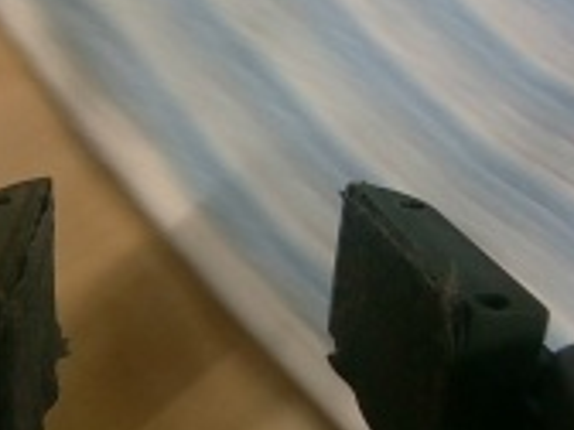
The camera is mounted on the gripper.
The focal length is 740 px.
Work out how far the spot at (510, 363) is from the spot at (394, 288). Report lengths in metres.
about 0.016m
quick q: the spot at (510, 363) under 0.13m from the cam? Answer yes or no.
yes
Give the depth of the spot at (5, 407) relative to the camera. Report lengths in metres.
about 0.070m
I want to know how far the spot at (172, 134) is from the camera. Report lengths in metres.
about 0.138m
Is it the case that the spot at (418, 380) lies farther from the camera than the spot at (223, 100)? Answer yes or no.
no
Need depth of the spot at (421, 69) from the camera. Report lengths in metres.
about 0.150m
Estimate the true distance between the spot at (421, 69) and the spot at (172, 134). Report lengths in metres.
about 0.050m
